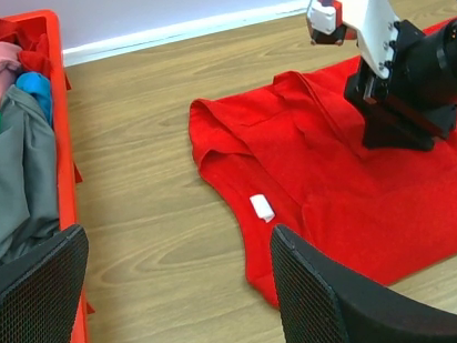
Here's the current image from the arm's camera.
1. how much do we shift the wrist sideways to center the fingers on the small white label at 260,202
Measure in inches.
Right 2.8 inches.
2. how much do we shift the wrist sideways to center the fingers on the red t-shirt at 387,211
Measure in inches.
Right 7.7 inches.
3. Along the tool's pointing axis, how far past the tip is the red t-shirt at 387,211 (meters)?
0.168 meters.
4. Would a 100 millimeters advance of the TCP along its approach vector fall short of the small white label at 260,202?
Yes.
